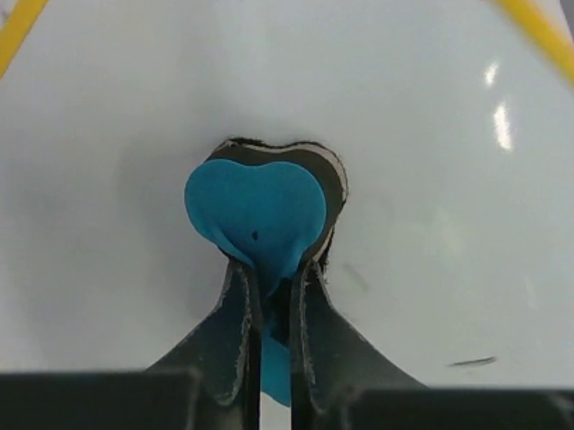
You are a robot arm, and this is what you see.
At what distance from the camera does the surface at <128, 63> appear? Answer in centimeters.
15.2 cm

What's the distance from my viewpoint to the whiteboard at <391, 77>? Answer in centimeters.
14.1 cm

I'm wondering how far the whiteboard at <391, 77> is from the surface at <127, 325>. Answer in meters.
0.116 m

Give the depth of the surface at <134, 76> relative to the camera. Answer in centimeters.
15.3 cm

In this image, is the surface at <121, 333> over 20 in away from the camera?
No

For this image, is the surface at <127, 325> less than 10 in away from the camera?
Yes

